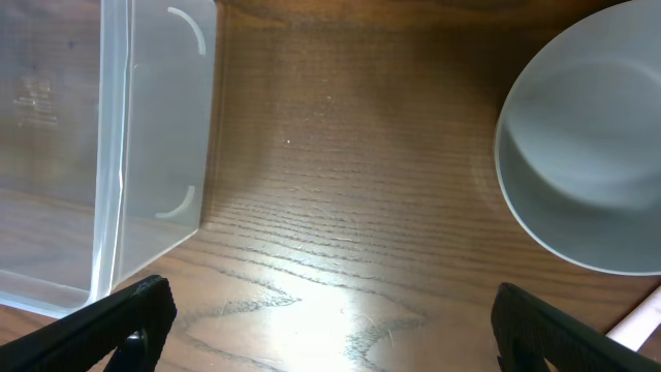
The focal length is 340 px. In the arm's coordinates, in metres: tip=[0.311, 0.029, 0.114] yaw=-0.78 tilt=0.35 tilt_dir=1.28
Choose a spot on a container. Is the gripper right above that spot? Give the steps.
Container: at (579, 130)
Where the gripper would land: (361, 215)
Gap right in the picture: about 0.122 m
Gap up in the picture: about 0.054 m
Picture right, in the arm's axes = (cos(yaw), sin(yaw)) = (cos(-0.78), sin(-0.78)) = (0.711, -0.703)
Picture up, in the arm's axes = (-sin(yaw), cos(yaw)) = (0.703, 0.711)
Move = gap right * picture right + gap up * picture up = 0.122 * (0.711, -0.703) + 0.054 * (0.703, 0.711) = (0.125, -0.047) m
Goal = tip + move = (0.311, 0.029) + (0.125, -0.047) = (0.436, -0.018) m
Length of the move = sqrt(0.125^2 + (-0.047)^2) = 0.134 m
Lined up (within 0.02 m)? 0.134 >= 0.02, so no
